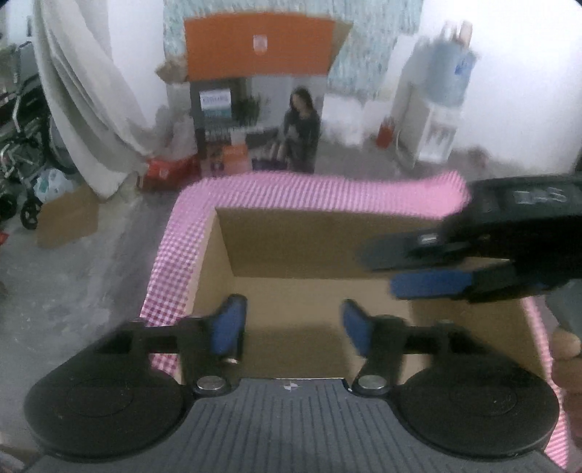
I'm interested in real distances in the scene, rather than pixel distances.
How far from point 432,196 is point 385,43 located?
125.6 centimetres

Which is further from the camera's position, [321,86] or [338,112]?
[338,112]

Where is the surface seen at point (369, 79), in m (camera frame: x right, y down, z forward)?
(0.452, -0.931, 1.342)

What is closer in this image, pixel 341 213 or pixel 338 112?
pixel 341 213

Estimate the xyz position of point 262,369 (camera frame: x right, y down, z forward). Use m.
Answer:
(-0.030, 0.135, 0.261)

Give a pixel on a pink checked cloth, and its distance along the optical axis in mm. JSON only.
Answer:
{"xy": [320, 197], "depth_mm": 437}

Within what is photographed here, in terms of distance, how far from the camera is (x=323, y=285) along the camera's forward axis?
0.334 metres

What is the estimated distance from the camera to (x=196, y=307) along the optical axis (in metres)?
0.191

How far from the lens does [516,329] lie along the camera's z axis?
19.6 cm

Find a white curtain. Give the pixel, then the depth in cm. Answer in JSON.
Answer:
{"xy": [91, 91], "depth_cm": 65.7}

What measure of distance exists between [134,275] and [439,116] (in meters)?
1.665

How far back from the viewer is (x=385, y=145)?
149.8 cm

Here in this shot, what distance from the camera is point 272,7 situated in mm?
1011

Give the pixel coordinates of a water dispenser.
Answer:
[433, 120]

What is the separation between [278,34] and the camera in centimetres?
62.9

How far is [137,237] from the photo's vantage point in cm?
95.6

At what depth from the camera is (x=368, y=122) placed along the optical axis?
1.556 meters

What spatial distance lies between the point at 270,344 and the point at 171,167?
3.264ft

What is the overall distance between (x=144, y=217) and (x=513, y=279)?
1179 millimetres

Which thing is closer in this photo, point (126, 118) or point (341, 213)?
point (341, 213)

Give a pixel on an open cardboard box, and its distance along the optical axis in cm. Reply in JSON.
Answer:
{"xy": [327, 251], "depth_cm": 30.3}
